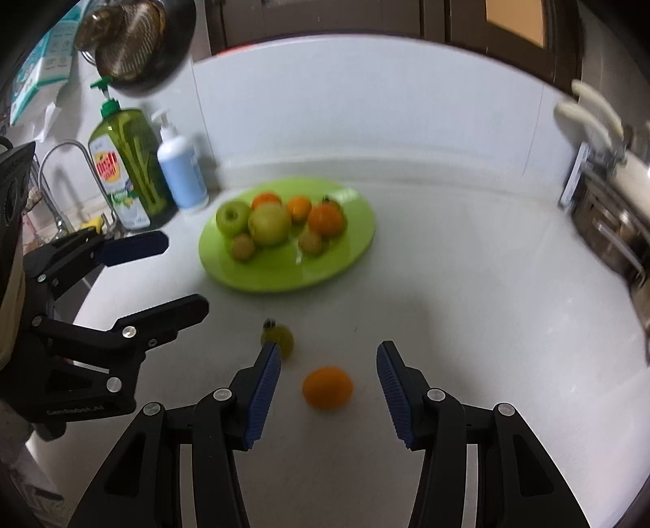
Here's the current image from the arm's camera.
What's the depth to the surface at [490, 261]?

approx. 25.4 cm

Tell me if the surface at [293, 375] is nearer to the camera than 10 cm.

no

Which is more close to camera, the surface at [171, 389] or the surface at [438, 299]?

the surface at [171, 389]

